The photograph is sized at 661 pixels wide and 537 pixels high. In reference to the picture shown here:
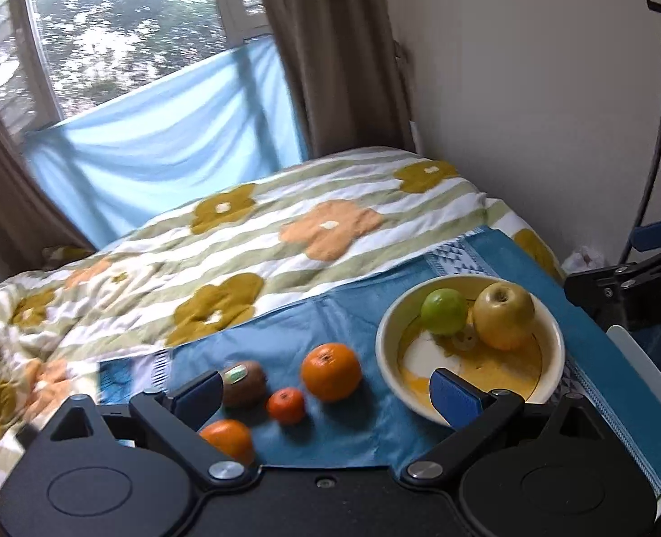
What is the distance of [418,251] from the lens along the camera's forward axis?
0.812 m

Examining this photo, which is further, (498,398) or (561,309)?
(561,309)

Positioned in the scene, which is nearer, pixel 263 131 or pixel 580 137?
pixel 580 137

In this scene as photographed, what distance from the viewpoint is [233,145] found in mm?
1522

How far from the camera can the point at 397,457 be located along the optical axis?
26.8 centimetres

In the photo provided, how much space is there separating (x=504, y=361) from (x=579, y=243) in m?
0.762

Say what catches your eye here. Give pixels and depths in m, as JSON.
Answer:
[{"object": "yellow apple", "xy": [504, 316], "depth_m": 0.306}, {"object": "small tangerine", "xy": [286, 405], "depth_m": 0.312}, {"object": "green fruit", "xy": [443, 311], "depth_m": 0.344}, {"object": "kiwi", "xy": [244, 383], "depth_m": 0.337}, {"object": "flowered quilt", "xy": [251, 236], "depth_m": 1.014}, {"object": "blue cloth", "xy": [341, 435], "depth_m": 0.300}]

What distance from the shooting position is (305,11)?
3.594 feet

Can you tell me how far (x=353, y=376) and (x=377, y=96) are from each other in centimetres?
144.5

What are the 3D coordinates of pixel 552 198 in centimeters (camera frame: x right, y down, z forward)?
(68.2, -23.0, 86.0)

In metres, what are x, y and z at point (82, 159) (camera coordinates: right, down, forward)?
(-1.192, -0.562, 1.251)

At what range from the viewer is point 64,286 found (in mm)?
1005

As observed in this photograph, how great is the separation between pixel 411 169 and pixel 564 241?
1.924 feet

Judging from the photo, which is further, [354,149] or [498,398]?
[354,149]

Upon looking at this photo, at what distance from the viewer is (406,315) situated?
384 millimetres

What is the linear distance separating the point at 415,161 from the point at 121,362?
3.813ft

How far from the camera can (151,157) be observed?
139.9 centimetres

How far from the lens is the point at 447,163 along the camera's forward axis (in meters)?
1.152
